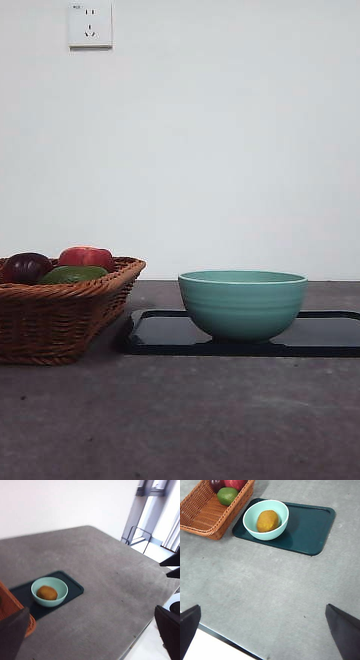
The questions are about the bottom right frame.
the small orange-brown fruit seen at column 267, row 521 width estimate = 5.7 cm
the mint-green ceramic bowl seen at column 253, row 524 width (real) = 12.0 cm
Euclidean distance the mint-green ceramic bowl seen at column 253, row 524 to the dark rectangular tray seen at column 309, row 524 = 15.5 cm
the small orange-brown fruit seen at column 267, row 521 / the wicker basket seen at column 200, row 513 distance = 27.7 cm
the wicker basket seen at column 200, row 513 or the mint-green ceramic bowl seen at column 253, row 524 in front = The mint-green ceramic bowl
